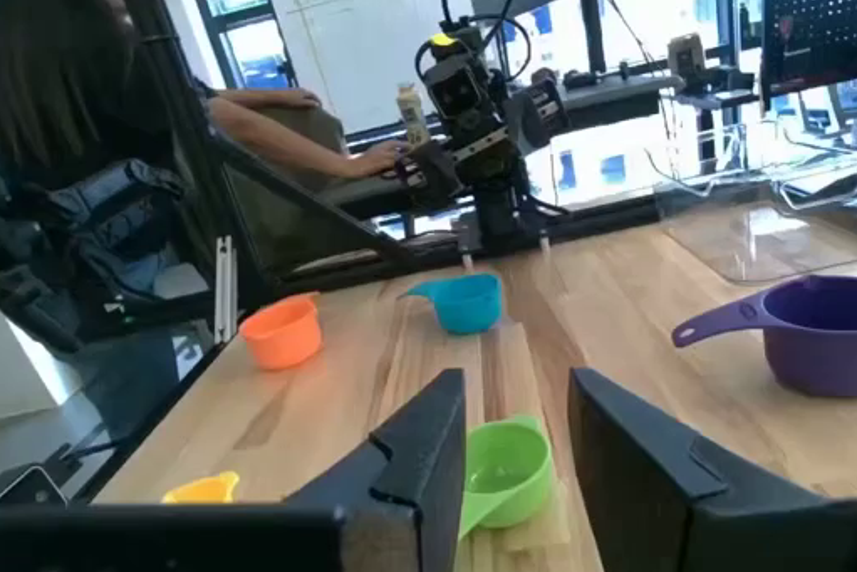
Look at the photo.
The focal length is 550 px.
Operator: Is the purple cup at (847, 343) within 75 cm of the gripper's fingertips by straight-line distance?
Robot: yes
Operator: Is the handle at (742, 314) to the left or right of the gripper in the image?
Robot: right
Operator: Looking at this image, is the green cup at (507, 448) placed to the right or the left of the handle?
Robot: left
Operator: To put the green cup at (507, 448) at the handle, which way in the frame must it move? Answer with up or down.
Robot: up
